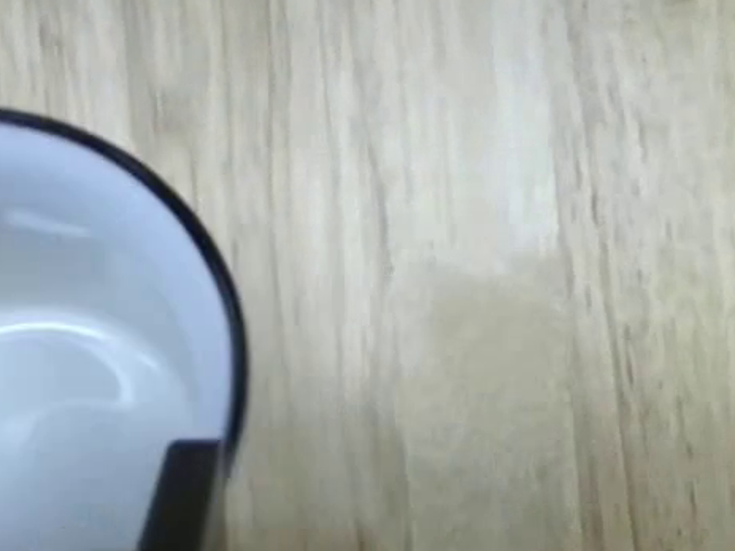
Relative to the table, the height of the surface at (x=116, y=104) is 0.0 cm.
